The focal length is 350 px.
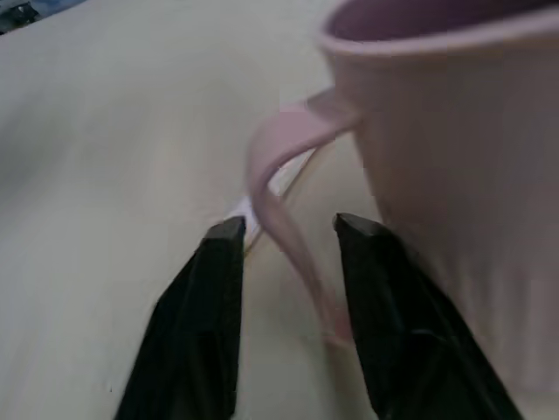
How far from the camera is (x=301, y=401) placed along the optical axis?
10.4 cm

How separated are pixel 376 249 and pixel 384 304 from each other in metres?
0.01

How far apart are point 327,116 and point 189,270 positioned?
4.2 cm

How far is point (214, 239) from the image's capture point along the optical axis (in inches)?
3.03

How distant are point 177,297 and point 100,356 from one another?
0.11 m

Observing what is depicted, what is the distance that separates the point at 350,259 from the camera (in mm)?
85

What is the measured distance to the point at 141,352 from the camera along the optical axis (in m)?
0.06

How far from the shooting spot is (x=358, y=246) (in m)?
0.08

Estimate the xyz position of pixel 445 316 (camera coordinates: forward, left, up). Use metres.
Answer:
(0.060, -0.030, -0.019)

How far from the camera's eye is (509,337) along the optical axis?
8.0 cm

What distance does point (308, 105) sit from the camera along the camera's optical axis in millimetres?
74

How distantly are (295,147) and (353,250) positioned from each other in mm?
28

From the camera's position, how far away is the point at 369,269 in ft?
0.23

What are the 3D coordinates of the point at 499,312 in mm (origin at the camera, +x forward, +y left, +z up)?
(75, -50, -23)

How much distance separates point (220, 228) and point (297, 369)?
5.6 centimetres

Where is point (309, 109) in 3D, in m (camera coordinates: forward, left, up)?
(0.073, -0.007, 0.021)

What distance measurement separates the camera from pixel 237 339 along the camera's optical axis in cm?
7.7
